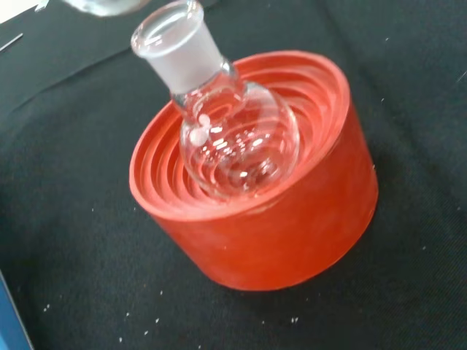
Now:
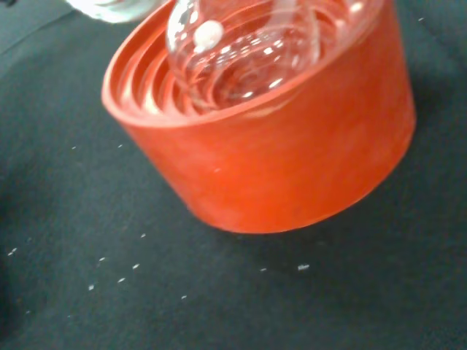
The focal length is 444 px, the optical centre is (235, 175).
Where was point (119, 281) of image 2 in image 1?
[144, 333]
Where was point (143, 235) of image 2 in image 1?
[161, 292]
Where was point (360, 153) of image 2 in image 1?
[334, 229]
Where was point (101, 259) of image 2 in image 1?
[127, 314]
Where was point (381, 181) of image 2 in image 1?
[353, 247]
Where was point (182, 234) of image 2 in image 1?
[194, 291]
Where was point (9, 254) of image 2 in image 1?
[44, 310]
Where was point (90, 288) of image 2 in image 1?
[120, 340]
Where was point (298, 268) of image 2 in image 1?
[291, 321]
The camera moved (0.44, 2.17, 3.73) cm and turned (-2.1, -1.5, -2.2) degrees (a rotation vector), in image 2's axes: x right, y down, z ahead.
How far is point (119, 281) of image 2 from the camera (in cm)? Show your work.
In image 1: (144, 333)
Lens distortion: small
Corrected for the turn = (144, 333) rotated by (2.1, 1.5, 2.2) degrees = (151, 311)
Shift in x = 151 − 119 = 32 px
Pixels from centre = 151 − 235 = -84 px
Depth = (focal length × move right − pixels from centre × move ahead) ÷ shift = (444 × 0.44 − (-84) × 3.73) ÷ 32 = (195.36 − (-313.32)) ÷ 32 = 508.68 ÷ 32 = 15.9 cm
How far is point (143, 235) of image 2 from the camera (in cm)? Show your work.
In image 1: (161, 292)
Lens distortion: small
Corrected for the turn = (161, 292) rotated by (2.1, 1.5, 2.2) degrees = (169, 272)
Shift in y = 272 − 235 = 37 px
Pixels from centre = 272 − 175 = 97 px
Depth = (focal length × move down − pixels from centre × move ahead) ÷ shift = (444 × 2.17 − 97 × 3.73) ÷ 37 = (963.48 − 361.81) ÷ 37 = 601.67 ÷ 37 = 16.3 cm
